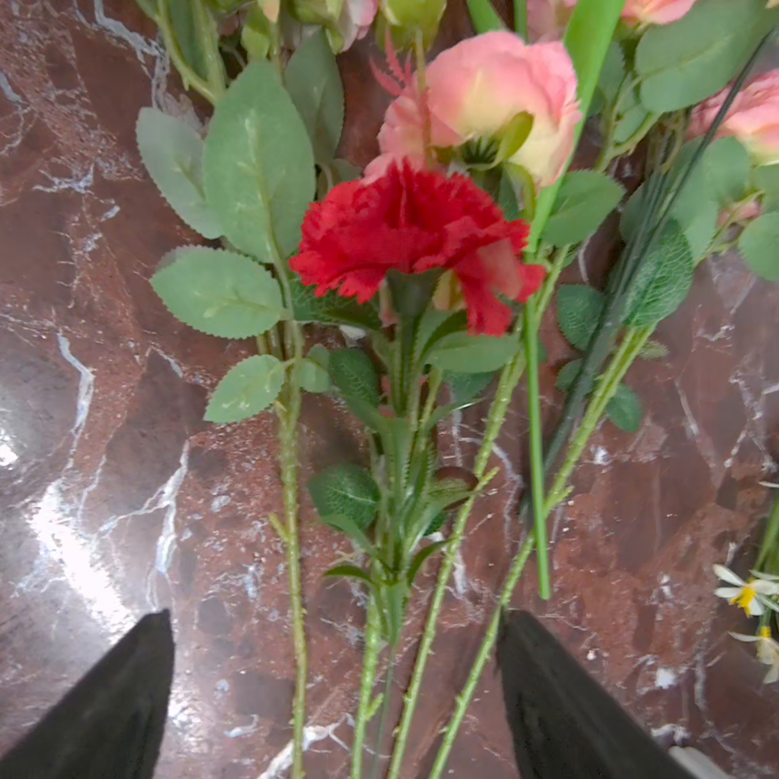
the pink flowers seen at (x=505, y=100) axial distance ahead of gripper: 114 mm.
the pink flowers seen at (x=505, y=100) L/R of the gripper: Right.
